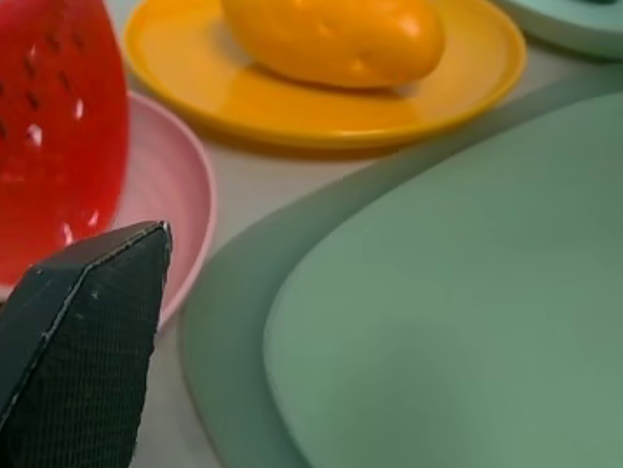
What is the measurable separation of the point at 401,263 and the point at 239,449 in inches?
3.27

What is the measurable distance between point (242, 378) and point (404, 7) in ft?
0.57

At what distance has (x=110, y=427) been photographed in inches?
3.15

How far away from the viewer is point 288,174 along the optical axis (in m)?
0.27

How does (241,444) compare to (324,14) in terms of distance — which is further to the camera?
(324,14)

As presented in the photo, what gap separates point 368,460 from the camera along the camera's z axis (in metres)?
0.17

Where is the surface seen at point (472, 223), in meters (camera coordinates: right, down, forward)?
(0.058, -0.004, 0.245)

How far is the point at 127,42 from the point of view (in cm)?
31.2

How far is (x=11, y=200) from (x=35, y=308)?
144 millimetres

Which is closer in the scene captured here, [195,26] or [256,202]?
[256,202]

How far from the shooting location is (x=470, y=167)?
27.1 cm

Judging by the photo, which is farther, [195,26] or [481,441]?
[195,26]

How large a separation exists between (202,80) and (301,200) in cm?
9.7

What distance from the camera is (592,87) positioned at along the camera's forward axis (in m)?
0.33

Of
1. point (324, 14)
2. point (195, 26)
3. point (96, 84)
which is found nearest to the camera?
point (96, 84)

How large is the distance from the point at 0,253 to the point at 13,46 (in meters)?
0.06

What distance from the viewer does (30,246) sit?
0.675ft

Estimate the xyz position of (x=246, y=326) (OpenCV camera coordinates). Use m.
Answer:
(-0.019, 0.027, 0.208)

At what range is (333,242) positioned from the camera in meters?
0.24

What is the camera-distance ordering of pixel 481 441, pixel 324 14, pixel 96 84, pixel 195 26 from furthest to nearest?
pixel 195 26
pixel 324 14
pixel 96 84
pixel 481 441

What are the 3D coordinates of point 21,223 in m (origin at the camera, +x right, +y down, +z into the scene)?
(-0.085, -0.003, 0.204)

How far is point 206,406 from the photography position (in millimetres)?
188

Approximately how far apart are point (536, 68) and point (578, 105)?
41 millimetres
